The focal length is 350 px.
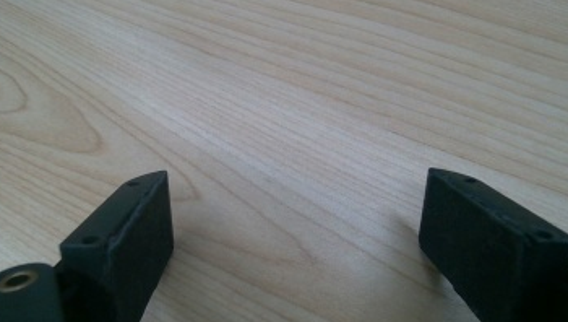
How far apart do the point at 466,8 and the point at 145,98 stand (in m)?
0.144

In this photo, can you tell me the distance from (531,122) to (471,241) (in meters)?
0.083

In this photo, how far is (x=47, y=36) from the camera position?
0.476 ft

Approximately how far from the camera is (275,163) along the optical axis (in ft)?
0.389

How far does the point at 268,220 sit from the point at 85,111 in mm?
79

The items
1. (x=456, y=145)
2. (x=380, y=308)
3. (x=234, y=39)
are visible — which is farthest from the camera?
(x=234, y=39)

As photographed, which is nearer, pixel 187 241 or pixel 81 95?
pixel 187 241

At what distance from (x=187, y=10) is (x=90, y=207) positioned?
96 mm

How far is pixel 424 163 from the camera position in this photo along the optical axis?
12.1cm

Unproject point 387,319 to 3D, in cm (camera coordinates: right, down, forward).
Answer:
(2.8, 4.3, 9.6)

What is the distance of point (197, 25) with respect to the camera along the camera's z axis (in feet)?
0.495

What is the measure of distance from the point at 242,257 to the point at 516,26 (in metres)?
0.152

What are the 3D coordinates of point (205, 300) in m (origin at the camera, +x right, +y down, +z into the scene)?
(-0.022, 0.038, 0.096)

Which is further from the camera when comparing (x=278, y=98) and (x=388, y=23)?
(x=388, y=23)

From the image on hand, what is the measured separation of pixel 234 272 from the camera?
10.0 cm

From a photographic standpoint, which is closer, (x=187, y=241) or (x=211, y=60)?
(x=187, y=241)

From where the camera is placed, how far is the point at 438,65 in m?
0.144

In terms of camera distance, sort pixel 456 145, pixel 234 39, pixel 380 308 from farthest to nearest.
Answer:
1. pixel 234 39
2. pixel 456 145
3. pixel 380 308

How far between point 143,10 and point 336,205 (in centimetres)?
12.2

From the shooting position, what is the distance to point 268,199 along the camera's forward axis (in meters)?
0.112

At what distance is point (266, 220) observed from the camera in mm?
108

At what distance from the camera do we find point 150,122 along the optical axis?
0.125 meters

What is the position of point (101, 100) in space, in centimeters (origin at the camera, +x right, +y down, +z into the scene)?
(-6.9, -2.3, 12.9)
